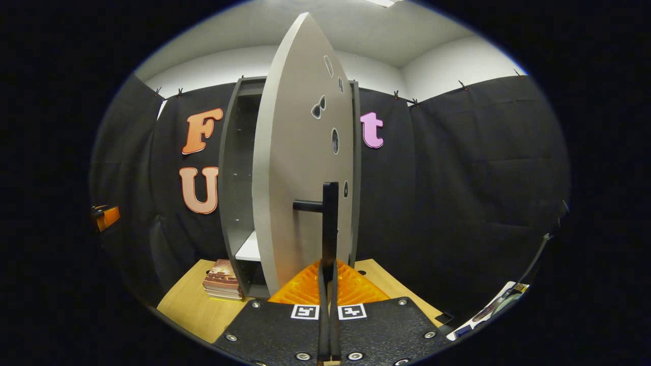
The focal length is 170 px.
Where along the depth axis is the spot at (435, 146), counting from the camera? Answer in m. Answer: Approximately 0.661 metres.
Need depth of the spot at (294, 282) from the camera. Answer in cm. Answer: Its depth is about 9.2 centimetres.
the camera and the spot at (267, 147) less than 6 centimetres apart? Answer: no
